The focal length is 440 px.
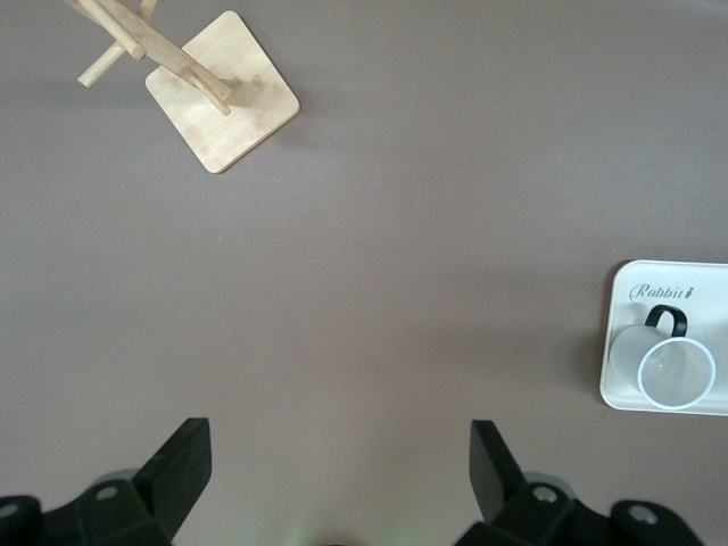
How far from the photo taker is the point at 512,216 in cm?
61.9

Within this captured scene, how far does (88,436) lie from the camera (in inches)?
27.47

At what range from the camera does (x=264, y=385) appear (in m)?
0.67

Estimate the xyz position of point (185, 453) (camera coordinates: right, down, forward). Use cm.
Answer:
(-5.5, 5.3, 13.3)

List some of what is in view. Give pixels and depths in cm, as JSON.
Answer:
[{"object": "tray", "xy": [706, 308], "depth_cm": 62.5}, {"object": "cup", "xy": [675, 371], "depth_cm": 61.8}]

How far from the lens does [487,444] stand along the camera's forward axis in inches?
5.18

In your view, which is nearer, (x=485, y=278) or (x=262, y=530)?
(x=485, y=278)

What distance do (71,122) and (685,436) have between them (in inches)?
39.95

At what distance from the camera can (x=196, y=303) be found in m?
0.66

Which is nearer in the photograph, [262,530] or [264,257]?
[264,257]

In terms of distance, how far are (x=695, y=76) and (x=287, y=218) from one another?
0.58m

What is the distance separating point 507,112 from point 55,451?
86.6cm

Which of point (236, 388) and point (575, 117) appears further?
point (236, 388)

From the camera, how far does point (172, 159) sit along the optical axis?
0.63 metres

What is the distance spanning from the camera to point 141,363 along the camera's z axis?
0.68 metres

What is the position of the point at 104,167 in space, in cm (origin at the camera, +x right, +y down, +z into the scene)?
(-38.3, -16.0, 63.6)

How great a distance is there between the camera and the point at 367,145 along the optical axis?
2.015 ft

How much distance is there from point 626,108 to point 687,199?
0.15 m
